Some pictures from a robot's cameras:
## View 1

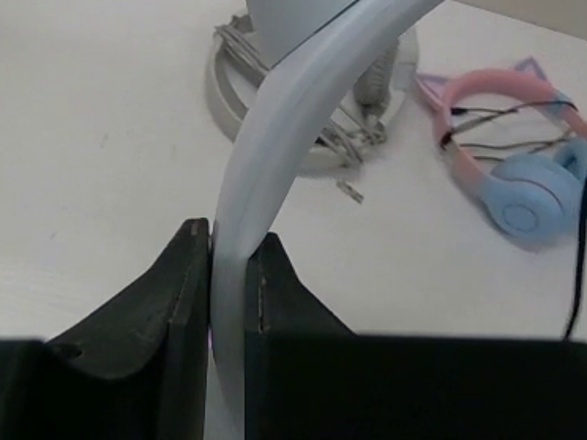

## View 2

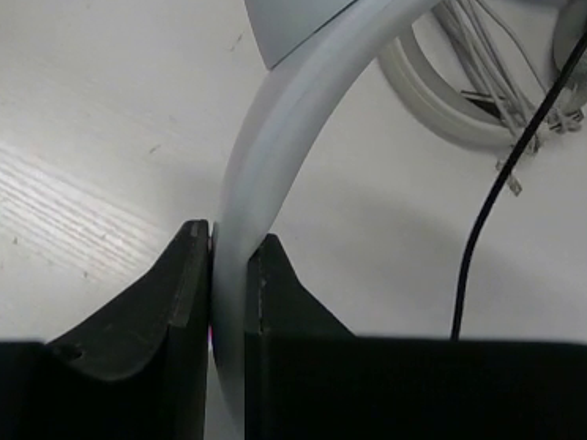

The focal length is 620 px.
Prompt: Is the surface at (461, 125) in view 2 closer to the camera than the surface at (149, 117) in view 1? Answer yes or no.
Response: Yes.

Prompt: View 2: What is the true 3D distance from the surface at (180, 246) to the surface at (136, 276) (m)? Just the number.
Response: 0.304

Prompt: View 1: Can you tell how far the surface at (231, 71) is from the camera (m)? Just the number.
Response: 0.621

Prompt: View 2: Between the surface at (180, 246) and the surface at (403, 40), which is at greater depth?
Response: surface at (403, 40)

